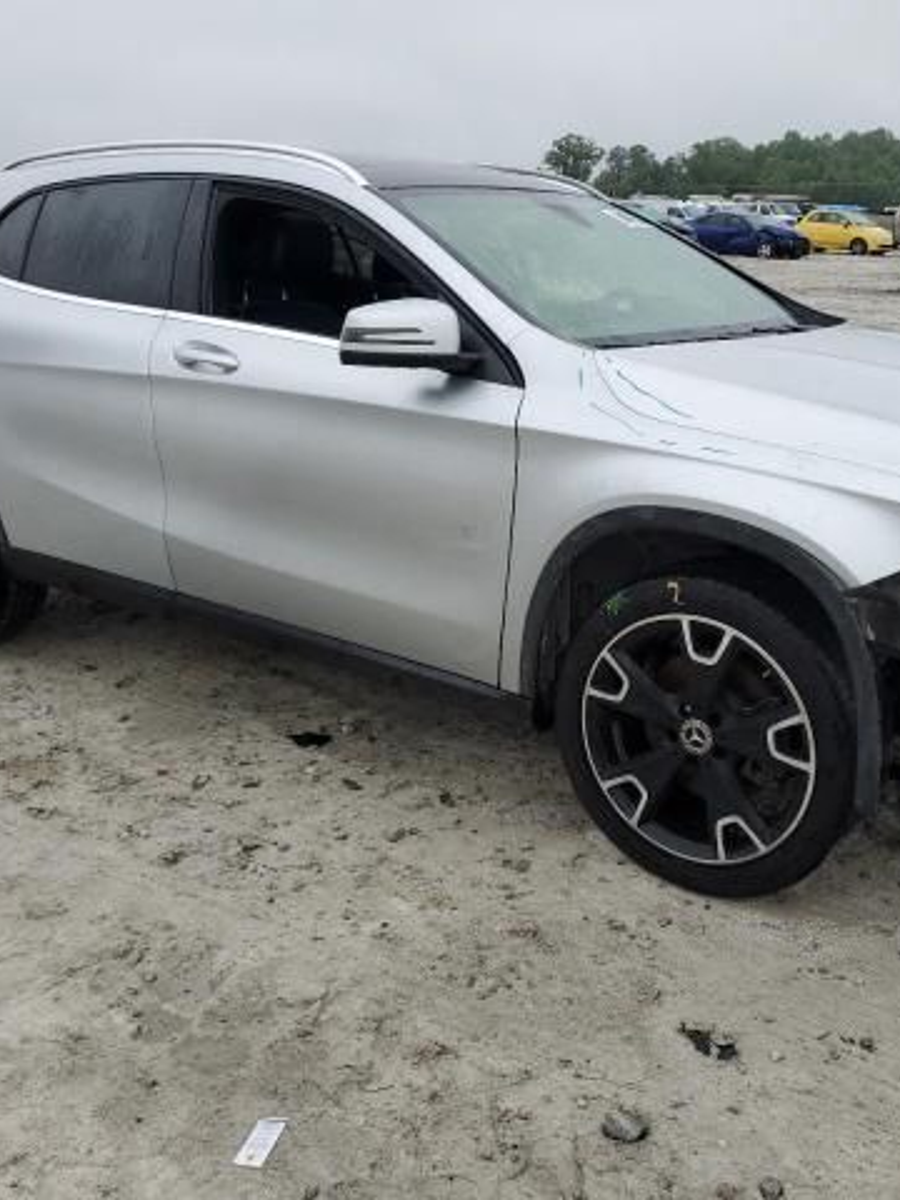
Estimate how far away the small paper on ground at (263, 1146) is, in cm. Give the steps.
Edge pixels: (277, 1117), (244, 1168)
Actual span ≈ 10.9 cm
Span in the image = √((277 − 244)² + (1168 − 1117)²) = 61 px
Focal length ≈ 1330 px
Distance = focal length × actual span ÷ span in the image = 1330 × 10.9 ÷ 61 = 237.7 cm
